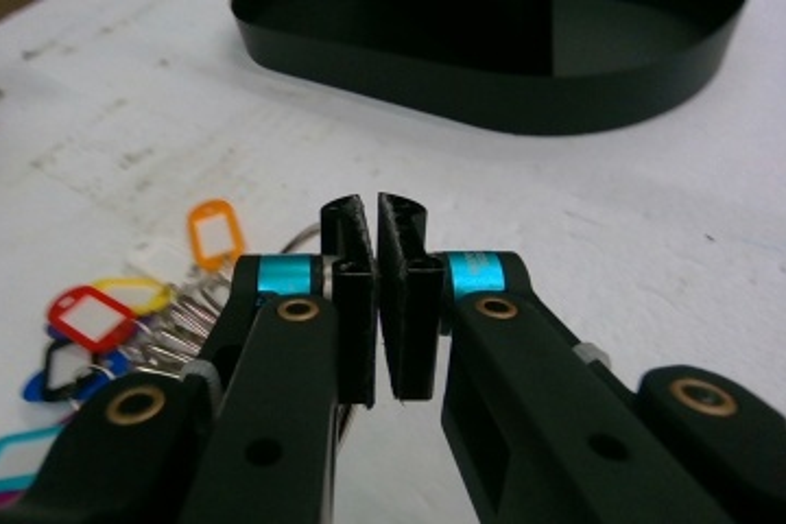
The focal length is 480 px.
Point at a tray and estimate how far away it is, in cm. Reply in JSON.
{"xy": [479, 84], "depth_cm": 20.7}
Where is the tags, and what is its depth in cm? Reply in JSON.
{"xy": [92, 317], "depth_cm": 18.7}
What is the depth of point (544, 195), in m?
0.189
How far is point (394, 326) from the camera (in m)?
0.093
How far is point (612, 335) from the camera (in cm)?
14.8
